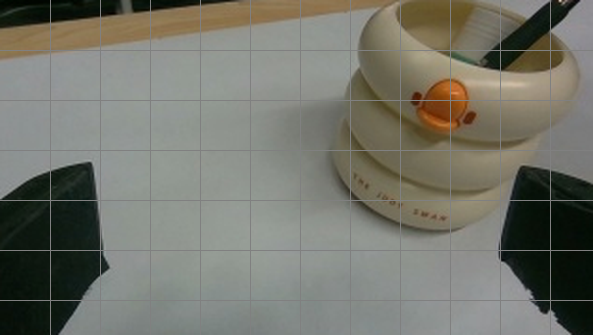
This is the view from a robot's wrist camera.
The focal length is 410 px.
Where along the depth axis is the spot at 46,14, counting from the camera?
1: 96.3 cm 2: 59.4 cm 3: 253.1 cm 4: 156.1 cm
4
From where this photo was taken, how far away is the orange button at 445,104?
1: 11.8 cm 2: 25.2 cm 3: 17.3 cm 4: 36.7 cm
3
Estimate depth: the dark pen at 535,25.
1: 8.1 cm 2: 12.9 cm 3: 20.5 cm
3
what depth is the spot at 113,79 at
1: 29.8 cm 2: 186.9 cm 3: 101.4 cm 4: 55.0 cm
1
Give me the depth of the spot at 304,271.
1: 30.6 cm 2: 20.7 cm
2
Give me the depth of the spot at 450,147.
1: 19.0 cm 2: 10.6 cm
1
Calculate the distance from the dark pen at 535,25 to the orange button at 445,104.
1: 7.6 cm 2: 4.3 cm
1
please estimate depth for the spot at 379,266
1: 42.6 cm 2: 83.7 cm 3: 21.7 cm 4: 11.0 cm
3
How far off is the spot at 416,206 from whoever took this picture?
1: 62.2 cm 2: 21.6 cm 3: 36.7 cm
2
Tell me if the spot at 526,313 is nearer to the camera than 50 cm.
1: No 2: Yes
2
